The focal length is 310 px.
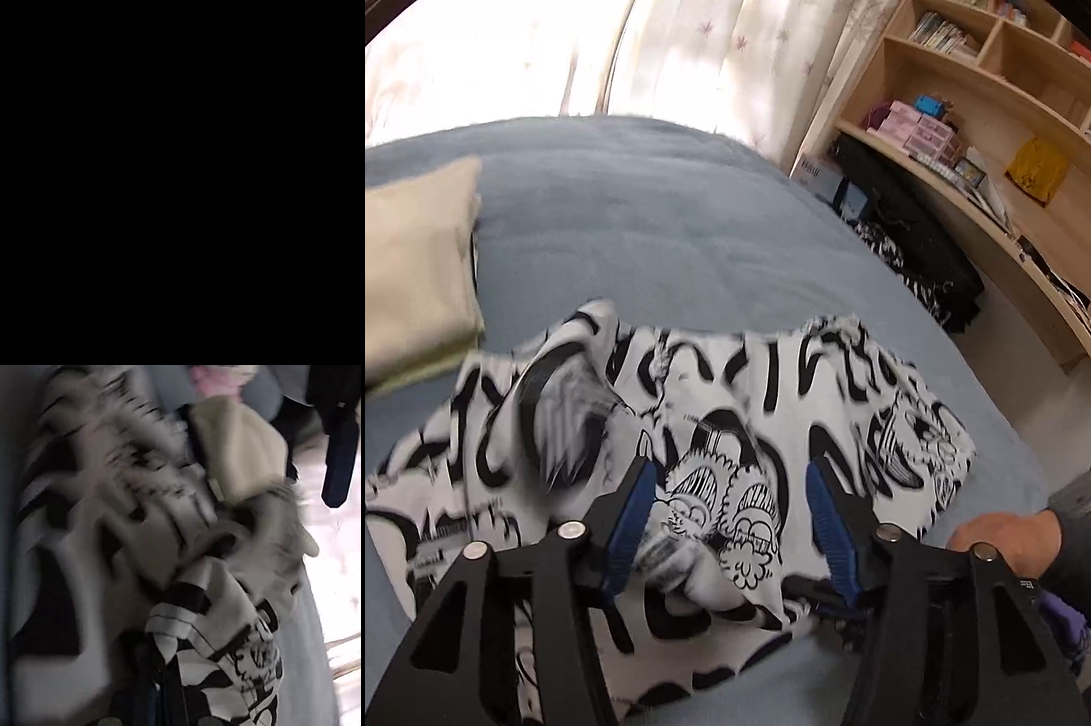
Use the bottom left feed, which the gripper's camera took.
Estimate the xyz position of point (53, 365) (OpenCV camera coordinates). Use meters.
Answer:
(-0.082, -0.126, 0.172)

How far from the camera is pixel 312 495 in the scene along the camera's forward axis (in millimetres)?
1198

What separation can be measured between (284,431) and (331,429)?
1.067m

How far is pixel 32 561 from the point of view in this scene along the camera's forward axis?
10.1 centimetres

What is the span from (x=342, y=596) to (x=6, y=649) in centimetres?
121.1

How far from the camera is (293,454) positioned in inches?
49.28

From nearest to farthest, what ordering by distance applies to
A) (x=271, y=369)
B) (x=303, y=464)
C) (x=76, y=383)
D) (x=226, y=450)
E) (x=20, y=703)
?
(x=20, y=703), (x=76, y=383), (x=226, y=450), (x=271, y=369), (x=303, y=464)

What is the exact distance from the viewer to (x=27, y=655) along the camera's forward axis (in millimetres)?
86

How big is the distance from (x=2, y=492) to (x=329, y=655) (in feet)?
3.924

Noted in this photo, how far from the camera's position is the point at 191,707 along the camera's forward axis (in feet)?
0.264

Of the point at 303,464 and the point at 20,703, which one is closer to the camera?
the point at 20,703

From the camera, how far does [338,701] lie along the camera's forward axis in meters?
0.923

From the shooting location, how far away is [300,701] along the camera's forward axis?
0.461m

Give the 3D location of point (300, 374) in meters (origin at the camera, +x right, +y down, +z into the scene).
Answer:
(0.368, -0.525, 0.784)

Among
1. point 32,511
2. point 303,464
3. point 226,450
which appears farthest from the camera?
point 303,464

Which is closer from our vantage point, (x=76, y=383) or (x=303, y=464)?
(x=76, y=383)

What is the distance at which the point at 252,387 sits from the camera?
2.624 ft

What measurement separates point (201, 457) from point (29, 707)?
1.240 feet

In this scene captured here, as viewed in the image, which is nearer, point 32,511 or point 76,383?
point 32,511

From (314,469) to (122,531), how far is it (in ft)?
4.139

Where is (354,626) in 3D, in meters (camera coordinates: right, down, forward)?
(0.672, 0.286, 1.014)

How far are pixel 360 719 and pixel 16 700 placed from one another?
4.003ft

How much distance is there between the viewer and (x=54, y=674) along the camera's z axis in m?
0.087
